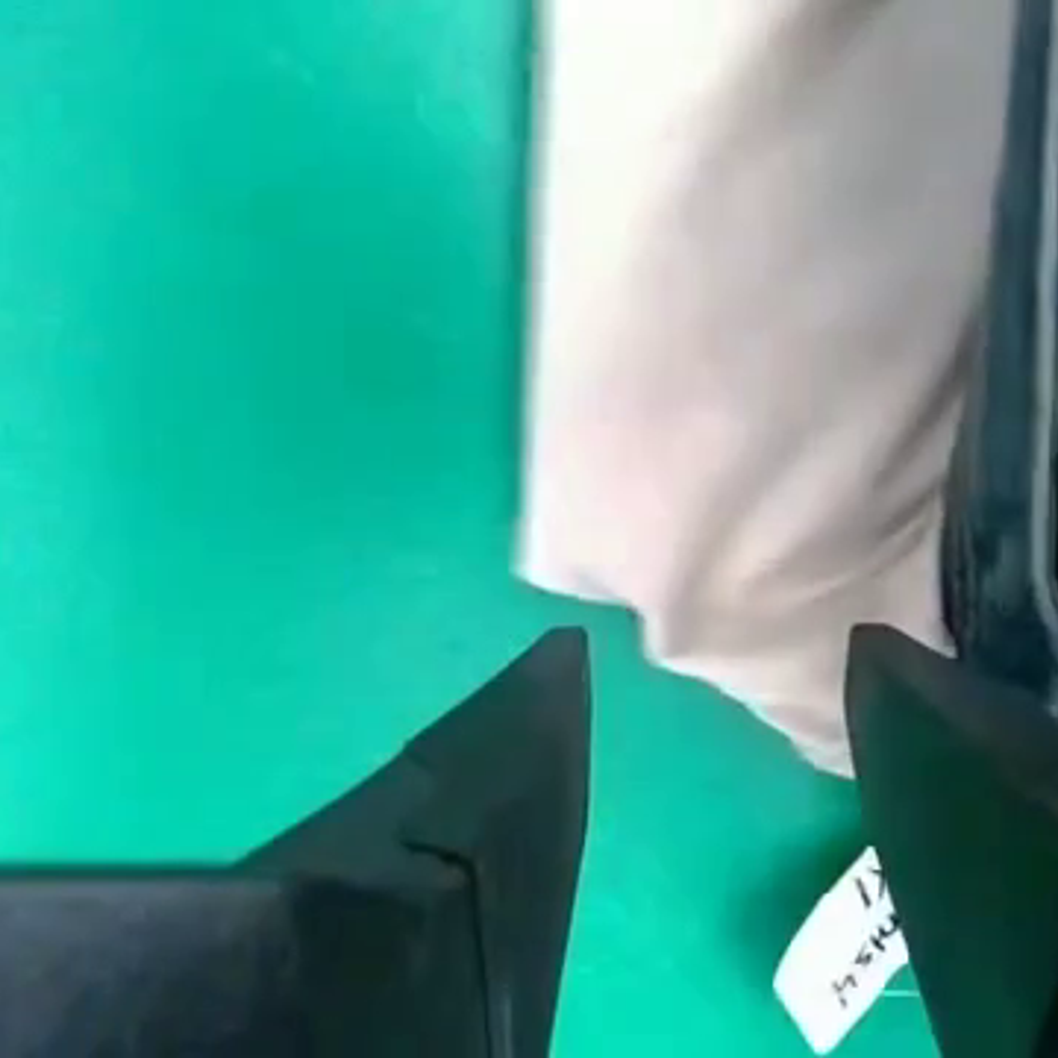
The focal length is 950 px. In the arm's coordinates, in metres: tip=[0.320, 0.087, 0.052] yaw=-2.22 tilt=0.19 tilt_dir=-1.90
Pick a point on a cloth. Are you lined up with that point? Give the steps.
Cloth: at (774, 130)
Going straight down, the gripper lands at: (636, 555)
Gap right in the image ~ 0.020 m
Gap up in the image ~ 0.066 m
Image right, in the arm's axes = (cos(yaw), sin(yaw)) = (cos(-2.22), sin(-2.22)) = (-0.605, -0.797)
Image up, in the arm's axes = (-sin(yaw), cos(yaw)) = (0.797, -0.605)
Move = gap right * image right + gap up * image up = 0.020 * (-0.605, -0.797) + 0.066 * (0.797, -0.605) = (0.041, -0.056) m
Goal = tip + move = (0.320, 0.087) + (0.041, -0.056) = (0.361, 0.031) m
Distance to move = sqrt(0.041**2 + (-0.056)**2) = 0.069 m
Lined up (within 0.02 m)? 0.069 >= 0.02, so no
